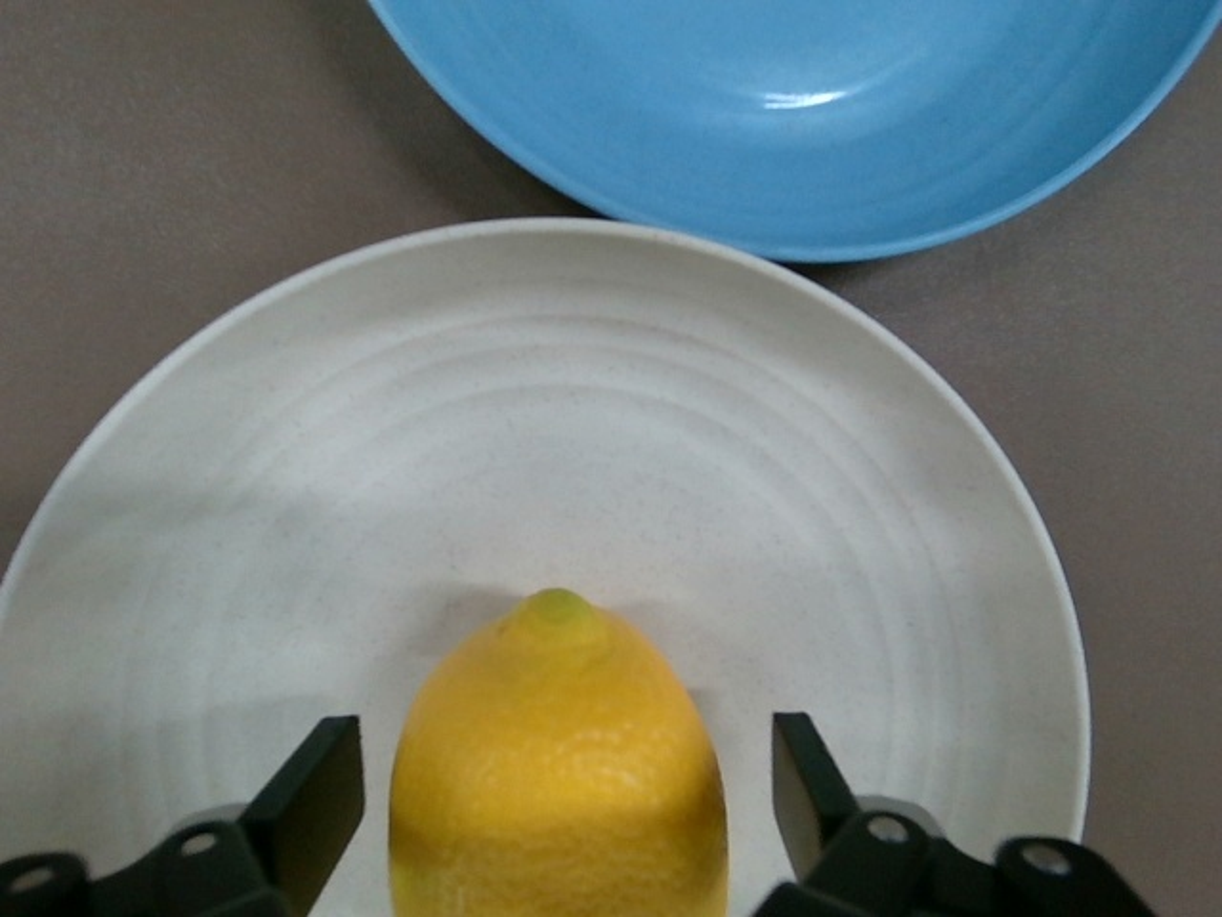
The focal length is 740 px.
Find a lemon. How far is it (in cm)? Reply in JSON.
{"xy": [558, 772], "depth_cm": 11.7}
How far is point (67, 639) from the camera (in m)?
0.143
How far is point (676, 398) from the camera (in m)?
0.160
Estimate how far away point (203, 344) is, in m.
0.136
